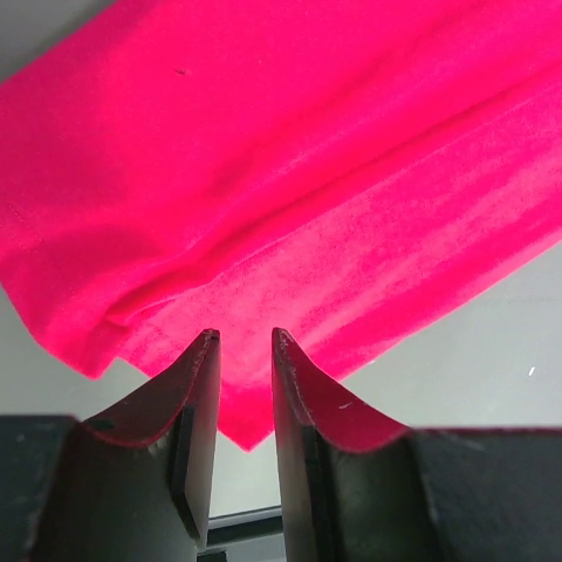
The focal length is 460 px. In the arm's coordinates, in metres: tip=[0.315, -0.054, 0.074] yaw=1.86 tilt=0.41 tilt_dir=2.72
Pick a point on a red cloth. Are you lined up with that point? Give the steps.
Red cloth: at (327, 170)
Spot straight below the gripper: (210, 262)
Offset right in the picture ≈ 0.050 m
Offset up in the picture ≈ 0.035 m
Picture right, in the arm's axes = (cos(yaw), sin(yaw)) = (cos(1.86), sin(1.86)) = (-0.285, 0.958)
Picture up, in the arm's axes = (-sin(yaw), cos(yaw)) = (-0.958, -0.285)
Move = offset right · picture right + offset up · picture up = 0.050 · (-0.285, 0.958) + 0.035 · (-0.958, -0.285) = (-0.048, 0.038) m
Target = tip + move = (0.315, -0.054) + (-0.048, 0.038) = (0.267, -0.016) m
Length of the move = √((-0.048)² + 0.038²) = 0.061 m
Lined up (within 0.02 m)? 0.061 ≥ 0.02, so no
